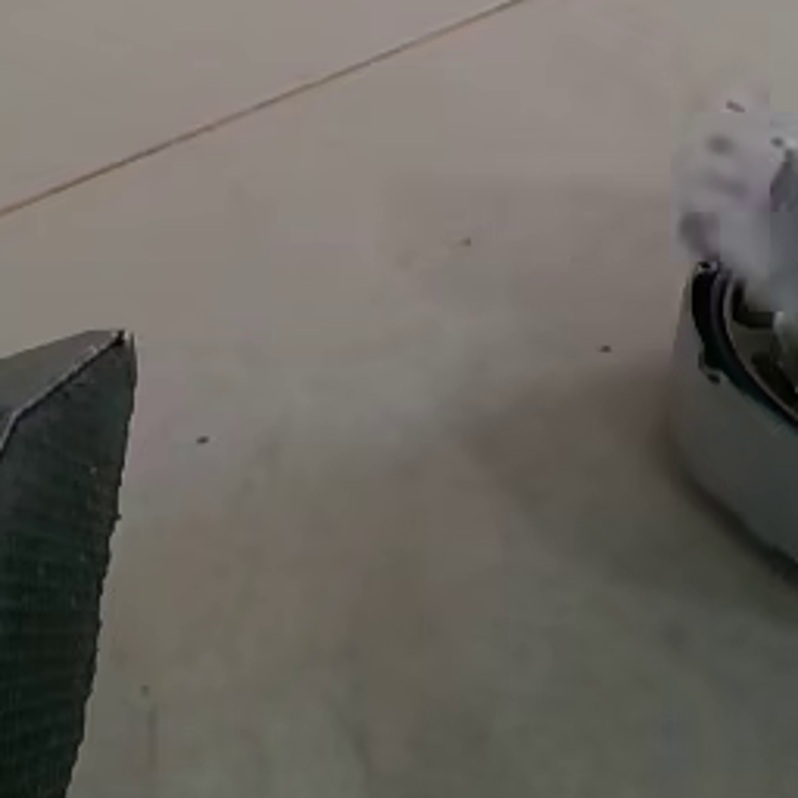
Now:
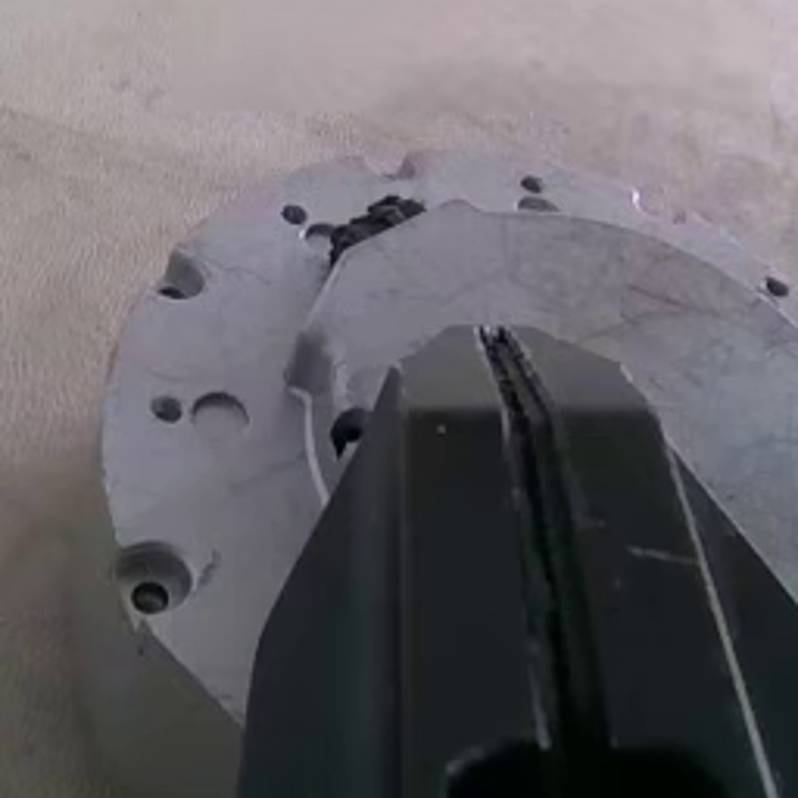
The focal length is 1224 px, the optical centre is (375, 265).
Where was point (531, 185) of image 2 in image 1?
out of view
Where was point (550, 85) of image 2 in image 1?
out of view
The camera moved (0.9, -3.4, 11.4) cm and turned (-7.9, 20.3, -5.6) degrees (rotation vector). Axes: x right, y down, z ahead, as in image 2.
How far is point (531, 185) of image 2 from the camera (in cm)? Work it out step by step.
In image 1: out of view, so can't triangulate
Depth by eye ≈ 14.3 cm
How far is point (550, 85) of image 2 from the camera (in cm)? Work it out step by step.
In image 1: out of view, so can't triangulate
Depth by eye ≈ 23.5 cm
